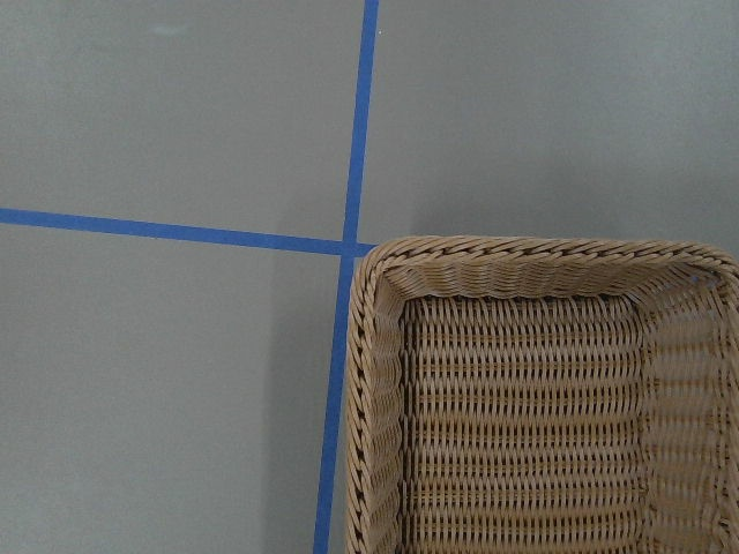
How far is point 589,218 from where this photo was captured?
1.306 feet

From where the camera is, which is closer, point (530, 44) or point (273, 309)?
point (273, 309)

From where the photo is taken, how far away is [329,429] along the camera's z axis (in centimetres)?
37.2

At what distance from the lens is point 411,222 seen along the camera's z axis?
1.274ft

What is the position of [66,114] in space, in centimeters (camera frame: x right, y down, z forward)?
(-21.3, -11.5, 37.5)

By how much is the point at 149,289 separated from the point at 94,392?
79mm

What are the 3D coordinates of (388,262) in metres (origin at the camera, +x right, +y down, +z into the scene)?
(0.011, -0.010, 0.321)

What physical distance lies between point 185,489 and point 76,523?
7.5cm

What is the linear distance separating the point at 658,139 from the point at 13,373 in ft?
1.617

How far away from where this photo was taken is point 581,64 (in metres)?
0.405

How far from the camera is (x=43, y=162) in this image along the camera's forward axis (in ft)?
1.221

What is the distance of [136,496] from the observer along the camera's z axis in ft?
1.187

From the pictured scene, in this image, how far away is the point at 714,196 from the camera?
40.6 centimetres

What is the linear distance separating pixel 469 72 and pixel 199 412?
0.313 metres

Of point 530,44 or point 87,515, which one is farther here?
point 530,44

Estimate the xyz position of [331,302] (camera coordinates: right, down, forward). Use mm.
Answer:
(-27, 17, 379)

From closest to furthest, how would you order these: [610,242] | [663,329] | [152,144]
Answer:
[610,242] → [663,329] → [152,144]

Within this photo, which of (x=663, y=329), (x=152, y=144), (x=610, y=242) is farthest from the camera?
(x=152, y=144)

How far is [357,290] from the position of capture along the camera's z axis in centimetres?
31.9

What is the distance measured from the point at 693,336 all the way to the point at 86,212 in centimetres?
41.1

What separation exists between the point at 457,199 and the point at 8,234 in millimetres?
315

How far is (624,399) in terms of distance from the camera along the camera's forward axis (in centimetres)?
36.9

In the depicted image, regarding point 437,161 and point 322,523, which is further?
point 437,161
